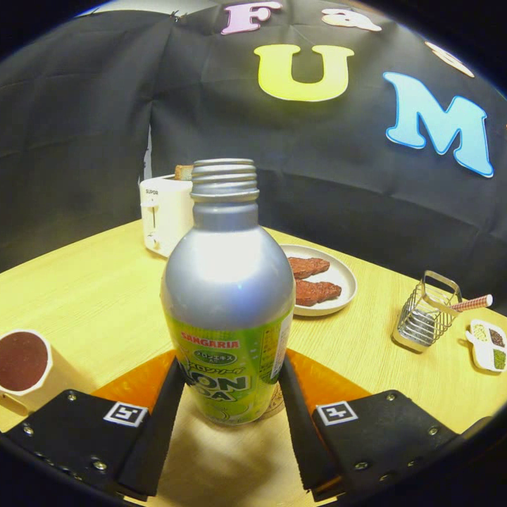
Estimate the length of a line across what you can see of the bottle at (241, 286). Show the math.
Physical size ≈ 5.5 cm
Endpoints: (164, 308), (291, 273)
Size in pixels = sqrt((291 - 164)^2 + (308 - 273)^2) = 132 px
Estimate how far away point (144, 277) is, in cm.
38.3
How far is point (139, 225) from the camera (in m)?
0.60
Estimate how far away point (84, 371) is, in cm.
20.7
